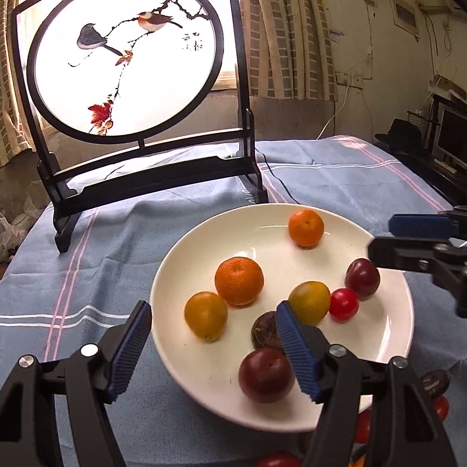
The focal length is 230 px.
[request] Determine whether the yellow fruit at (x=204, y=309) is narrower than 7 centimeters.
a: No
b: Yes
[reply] b
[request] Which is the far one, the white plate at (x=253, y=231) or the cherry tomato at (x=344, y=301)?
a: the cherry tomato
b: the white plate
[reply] b
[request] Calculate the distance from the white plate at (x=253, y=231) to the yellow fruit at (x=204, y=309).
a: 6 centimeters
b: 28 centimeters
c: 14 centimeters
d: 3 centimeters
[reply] c
